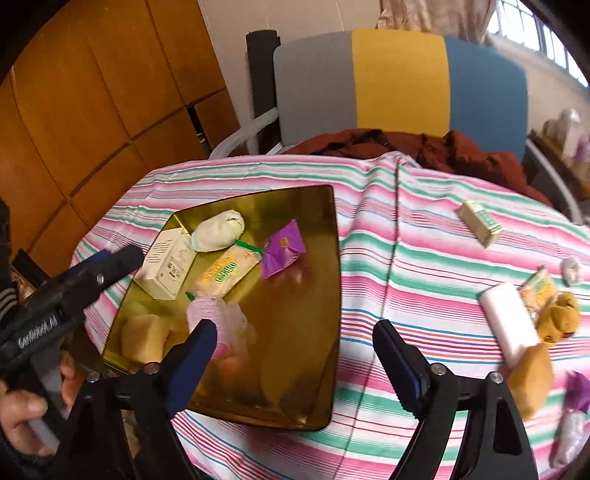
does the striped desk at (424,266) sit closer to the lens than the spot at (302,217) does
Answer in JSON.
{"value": true}
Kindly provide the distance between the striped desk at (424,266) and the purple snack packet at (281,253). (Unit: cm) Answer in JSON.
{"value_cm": 17.2}
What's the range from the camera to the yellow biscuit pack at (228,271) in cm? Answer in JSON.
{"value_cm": 26.6}
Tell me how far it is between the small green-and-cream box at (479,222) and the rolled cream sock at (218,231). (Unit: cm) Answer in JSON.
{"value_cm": 37.1}
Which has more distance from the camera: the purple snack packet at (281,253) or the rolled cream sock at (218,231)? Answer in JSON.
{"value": "rolled cream sock"}
